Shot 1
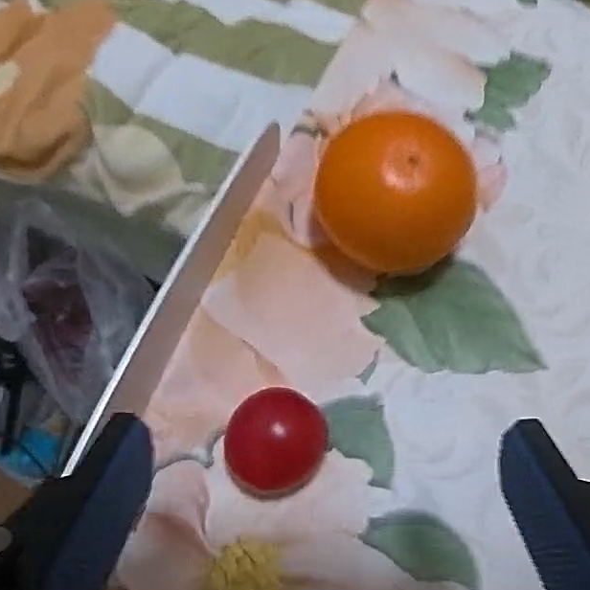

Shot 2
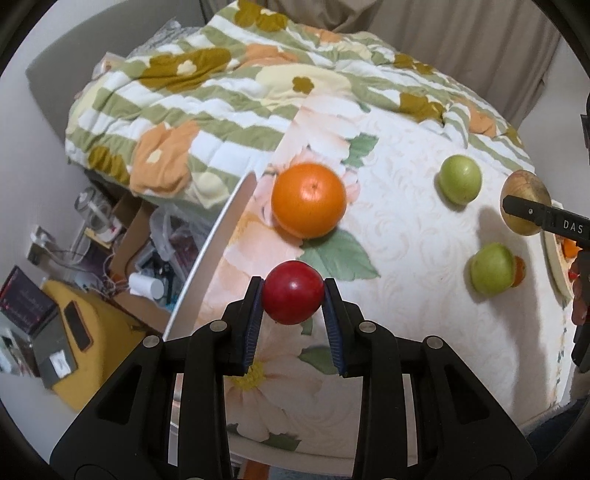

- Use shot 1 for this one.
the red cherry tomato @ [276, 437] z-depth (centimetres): 17
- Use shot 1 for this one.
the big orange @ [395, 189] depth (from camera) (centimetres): 19
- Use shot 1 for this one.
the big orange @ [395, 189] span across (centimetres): 6
